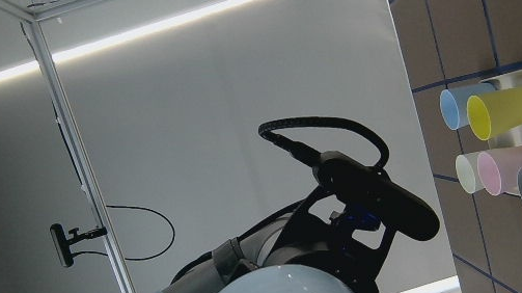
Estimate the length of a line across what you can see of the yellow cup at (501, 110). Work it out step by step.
True span ≈ 6.6 cm
Edges: (498, 90), (506, 131)
Apparent span = √((506 − 498)² + (131 − 90)²) = 42 px
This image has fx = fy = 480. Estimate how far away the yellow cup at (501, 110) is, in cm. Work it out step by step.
Depth = focal length × true span ÷ apparent span = 480 × 6.6 ÷ 42 = 75.4 cm
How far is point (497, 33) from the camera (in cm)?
81.6
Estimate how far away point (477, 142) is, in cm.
101.0
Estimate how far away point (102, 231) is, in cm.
134.5
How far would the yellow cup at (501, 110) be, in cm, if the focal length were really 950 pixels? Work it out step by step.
Depth = focal length × true span ÷ apparent span = 950 × 6.6 ÷ 42 = 149.3 cm
